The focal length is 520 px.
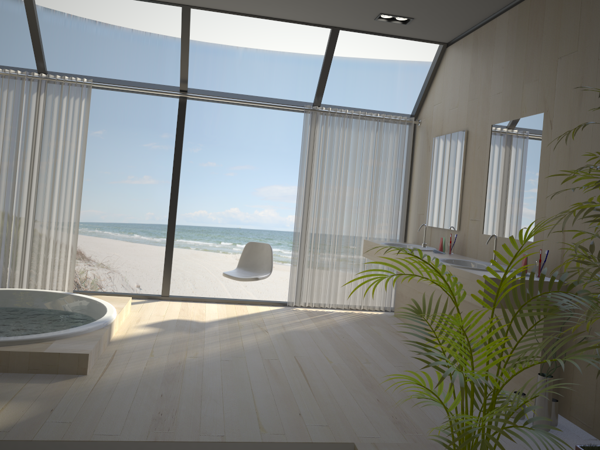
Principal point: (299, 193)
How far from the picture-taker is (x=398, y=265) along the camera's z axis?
4.35m

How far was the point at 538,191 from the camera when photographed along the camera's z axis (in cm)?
343

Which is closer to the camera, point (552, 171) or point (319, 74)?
point (552, 171)

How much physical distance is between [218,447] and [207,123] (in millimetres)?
13648

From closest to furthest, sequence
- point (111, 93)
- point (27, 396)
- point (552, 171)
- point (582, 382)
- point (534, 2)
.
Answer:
point (27, 396)
point (582, 382)
point (552, 171)
point (534, 2)
point (111, 93)

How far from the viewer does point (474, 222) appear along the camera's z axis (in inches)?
166

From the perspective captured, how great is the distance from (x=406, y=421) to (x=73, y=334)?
2119 millimetres

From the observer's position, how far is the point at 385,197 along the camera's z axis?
5.51m

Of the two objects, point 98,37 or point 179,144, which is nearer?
point 179,144

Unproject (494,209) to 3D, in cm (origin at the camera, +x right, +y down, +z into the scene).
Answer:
(148, 12, 395)

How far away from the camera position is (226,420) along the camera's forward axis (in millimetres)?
2574

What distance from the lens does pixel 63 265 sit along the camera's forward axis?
498cm

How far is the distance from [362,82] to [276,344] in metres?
12.6

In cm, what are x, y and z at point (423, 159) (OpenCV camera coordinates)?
(128, -35, 535)

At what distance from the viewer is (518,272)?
1.75 metres

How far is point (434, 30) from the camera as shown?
4.69 metres

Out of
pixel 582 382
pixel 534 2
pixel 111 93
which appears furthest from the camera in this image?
pixel 111 93

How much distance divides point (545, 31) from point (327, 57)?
6.86 feet

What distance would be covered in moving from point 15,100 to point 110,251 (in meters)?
10.4

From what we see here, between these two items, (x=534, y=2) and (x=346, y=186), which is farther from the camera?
(x=346, y=186)

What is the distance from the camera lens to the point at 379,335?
4.55 m

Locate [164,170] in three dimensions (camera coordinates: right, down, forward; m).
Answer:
(-3.95, -0.67, 15.11)

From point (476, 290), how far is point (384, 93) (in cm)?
1304
